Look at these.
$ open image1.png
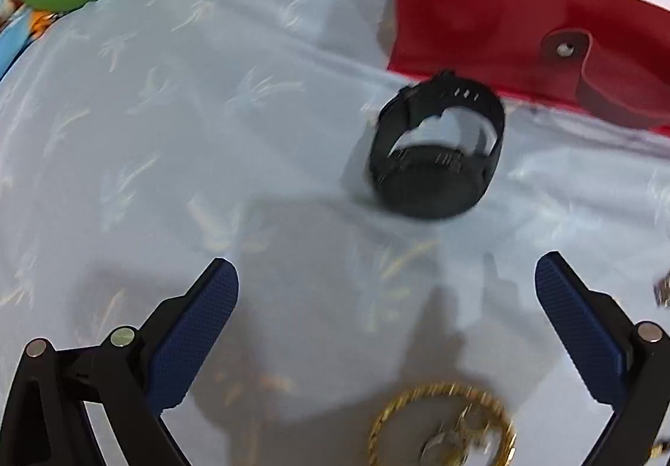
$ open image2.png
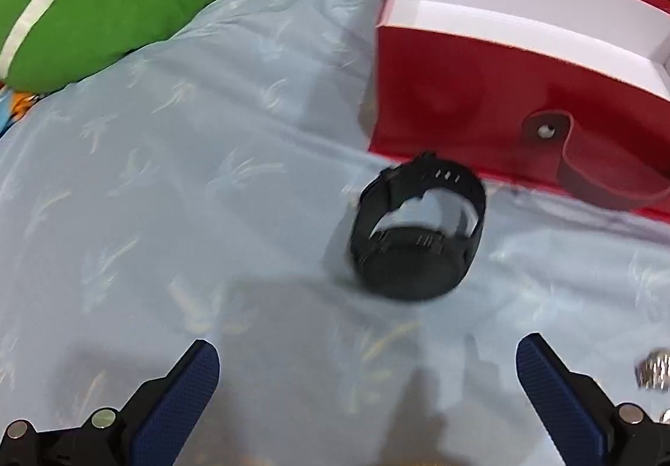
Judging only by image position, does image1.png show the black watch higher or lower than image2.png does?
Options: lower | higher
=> higher
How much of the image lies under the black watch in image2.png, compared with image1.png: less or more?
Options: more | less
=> less
